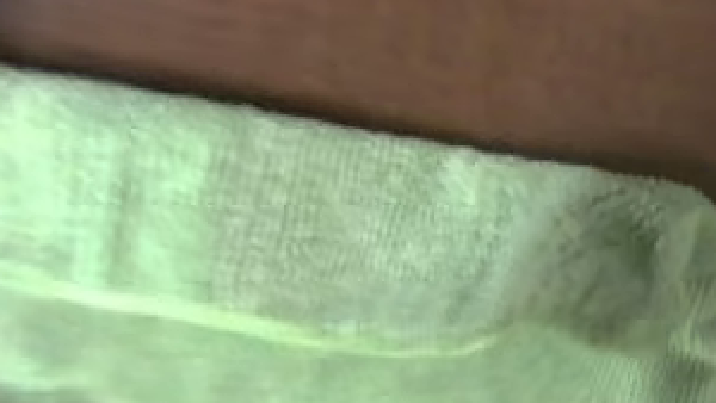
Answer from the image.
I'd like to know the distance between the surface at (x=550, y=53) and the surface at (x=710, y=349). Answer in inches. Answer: About 3.6 in apart.
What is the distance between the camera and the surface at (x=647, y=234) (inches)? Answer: I'd estimate 6.7 in.
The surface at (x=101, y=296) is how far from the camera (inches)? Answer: Depth: 8.7 in.
